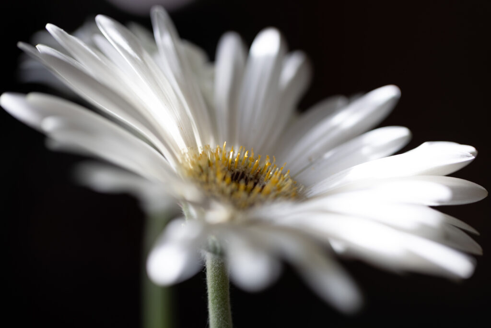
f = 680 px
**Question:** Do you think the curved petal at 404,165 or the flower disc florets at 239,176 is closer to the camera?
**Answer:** The curved petal, by the look of it.

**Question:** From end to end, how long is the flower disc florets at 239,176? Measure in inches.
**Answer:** That's around 1.1 in.

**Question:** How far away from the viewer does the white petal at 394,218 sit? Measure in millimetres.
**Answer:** I'd estimate 109 mm.

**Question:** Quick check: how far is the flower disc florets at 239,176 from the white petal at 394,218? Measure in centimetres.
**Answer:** Just about 4.8 cm.

